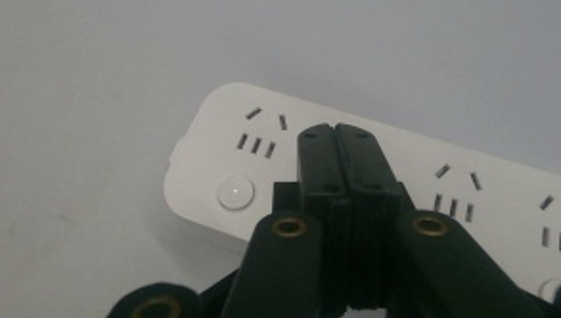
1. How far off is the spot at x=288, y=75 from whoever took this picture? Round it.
23 centimeters
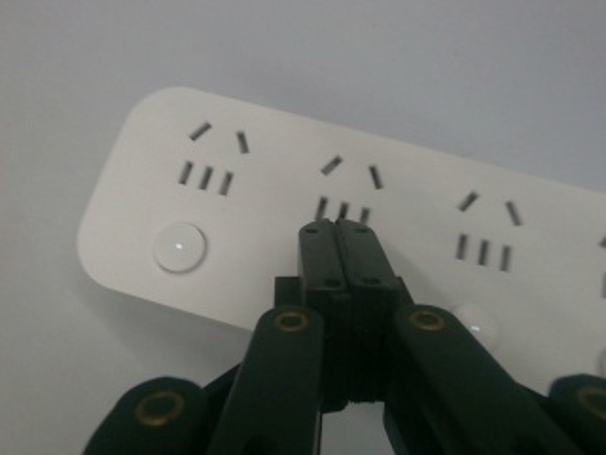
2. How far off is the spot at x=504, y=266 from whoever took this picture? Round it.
12 centimeters
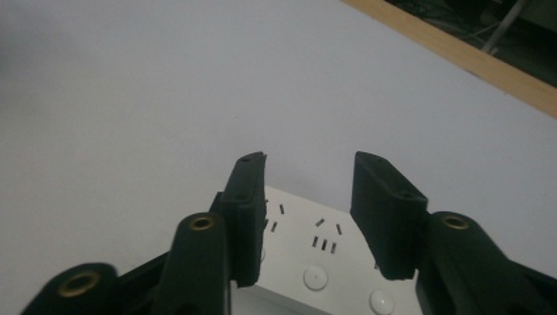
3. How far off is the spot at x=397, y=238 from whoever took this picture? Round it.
7 centimeters
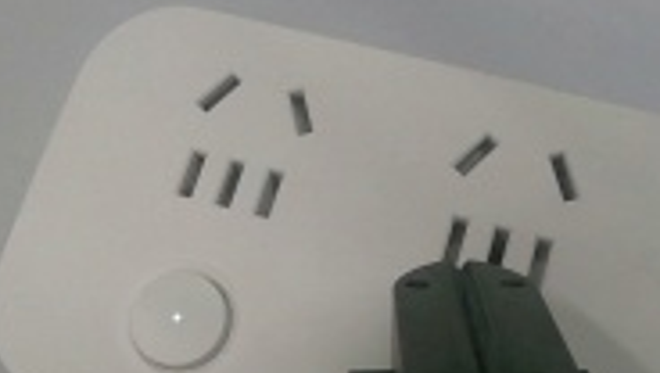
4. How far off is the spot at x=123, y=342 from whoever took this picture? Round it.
11 centimeters
